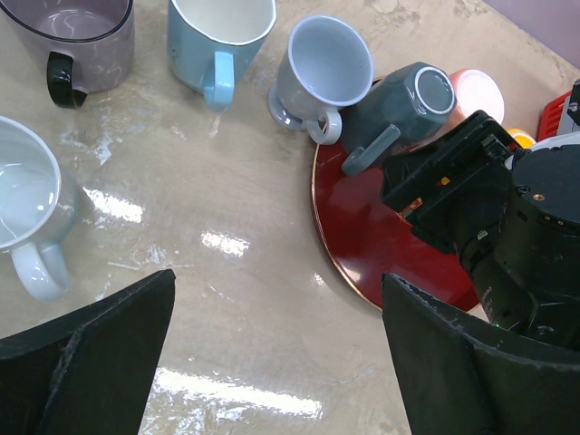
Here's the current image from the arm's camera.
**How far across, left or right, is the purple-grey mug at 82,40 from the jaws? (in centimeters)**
Left: 14.2cm

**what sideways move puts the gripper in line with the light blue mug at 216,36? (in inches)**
Left: 2.0in

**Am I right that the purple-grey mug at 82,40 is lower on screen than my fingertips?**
No

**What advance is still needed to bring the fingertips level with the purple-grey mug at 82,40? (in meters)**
0.180m

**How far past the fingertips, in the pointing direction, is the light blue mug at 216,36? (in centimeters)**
20.0cm

